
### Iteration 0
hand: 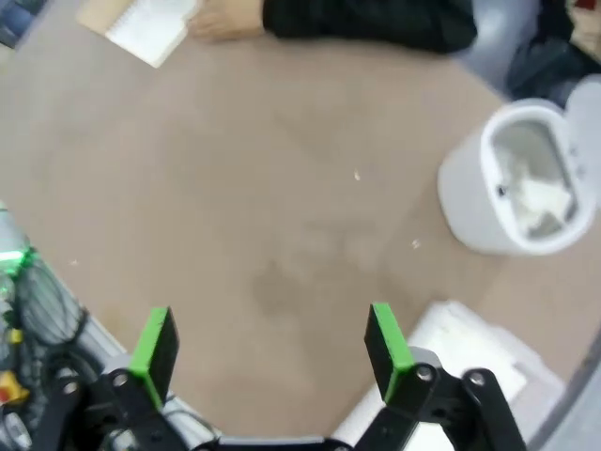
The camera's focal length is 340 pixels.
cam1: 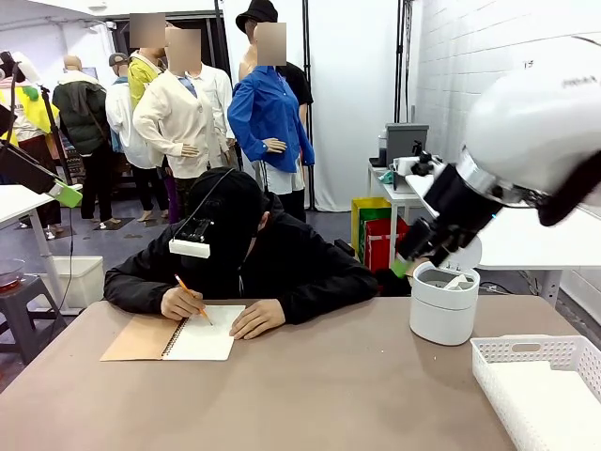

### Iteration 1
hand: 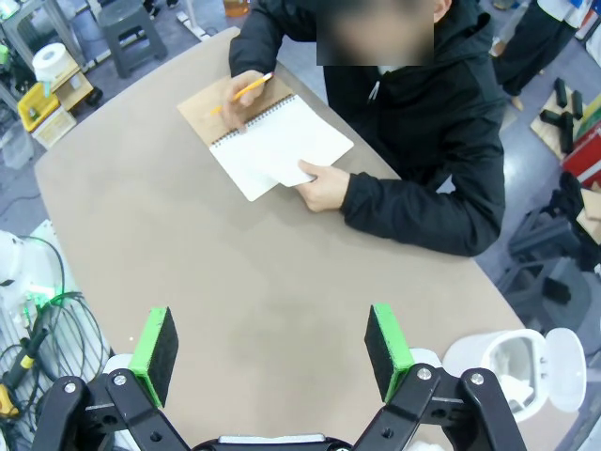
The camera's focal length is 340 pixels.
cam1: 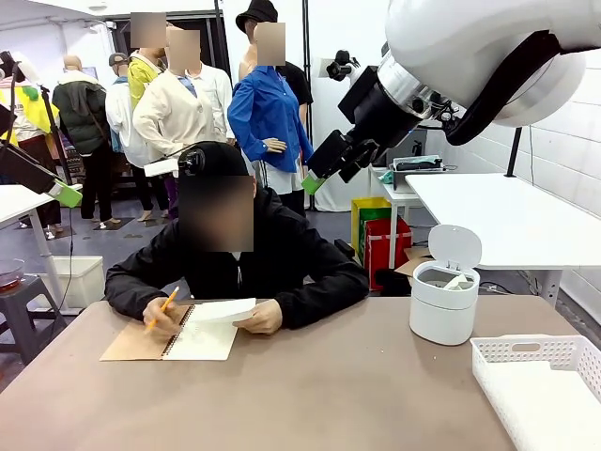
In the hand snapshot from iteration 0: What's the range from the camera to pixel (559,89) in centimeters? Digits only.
83
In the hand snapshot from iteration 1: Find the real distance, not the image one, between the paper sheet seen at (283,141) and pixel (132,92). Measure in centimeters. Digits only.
38
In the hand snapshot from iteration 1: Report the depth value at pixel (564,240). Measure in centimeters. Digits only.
114
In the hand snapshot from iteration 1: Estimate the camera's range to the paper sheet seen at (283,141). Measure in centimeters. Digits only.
62
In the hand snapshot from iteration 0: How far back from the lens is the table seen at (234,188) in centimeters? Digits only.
42
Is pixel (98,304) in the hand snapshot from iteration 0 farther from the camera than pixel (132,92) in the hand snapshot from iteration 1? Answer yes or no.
no
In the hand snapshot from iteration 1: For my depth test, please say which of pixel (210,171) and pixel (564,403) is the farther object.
pixel (210,171)
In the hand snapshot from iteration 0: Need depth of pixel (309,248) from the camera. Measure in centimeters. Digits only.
41
